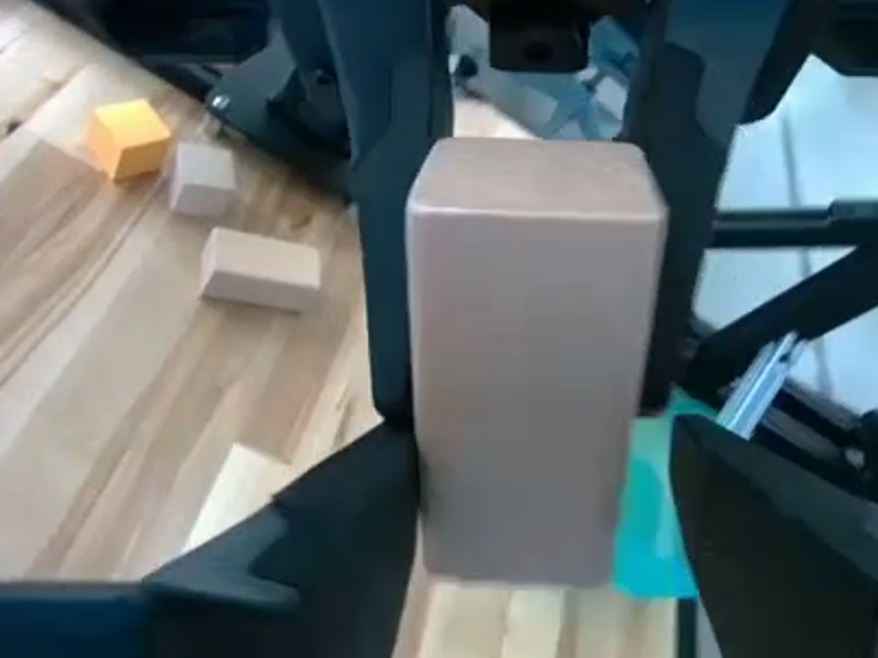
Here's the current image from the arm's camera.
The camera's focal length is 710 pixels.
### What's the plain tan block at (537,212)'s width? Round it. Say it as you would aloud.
three centimetres

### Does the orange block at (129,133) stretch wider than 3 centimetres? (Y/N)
Y

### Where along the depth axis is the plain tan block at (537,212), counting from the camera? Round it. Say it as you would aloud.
eight centimetres

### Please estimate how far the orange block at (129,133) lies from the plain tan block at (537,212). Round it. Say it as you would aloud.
thirty-nine centimetres

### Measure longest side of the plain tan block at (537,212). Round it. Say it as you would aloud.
six centimetres

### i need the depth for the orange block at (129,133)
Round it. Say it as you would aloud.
thirty-nine centimetres

